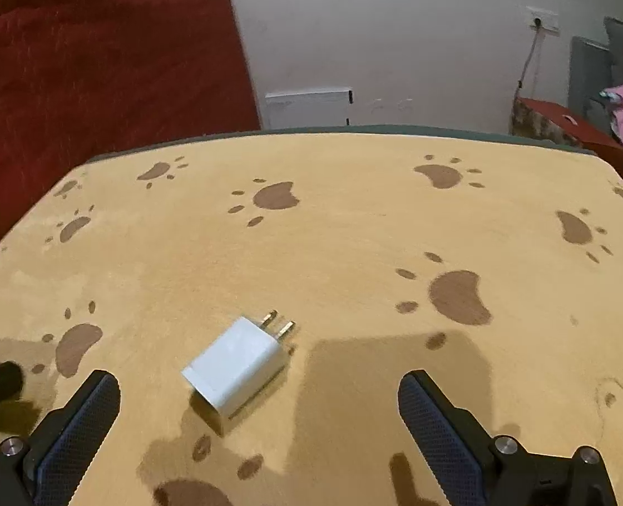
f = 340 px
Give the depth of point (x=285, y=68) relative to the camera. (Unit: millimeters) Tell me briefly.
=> Its depth is about 1403 mm.
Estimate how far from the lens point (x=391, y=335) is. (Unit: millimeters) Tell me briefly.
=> Roughly 174 mm.
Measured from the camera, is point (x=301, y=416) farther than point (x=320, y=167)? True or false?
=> False.
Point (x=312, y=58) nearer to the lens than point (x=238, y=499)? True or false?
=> False.
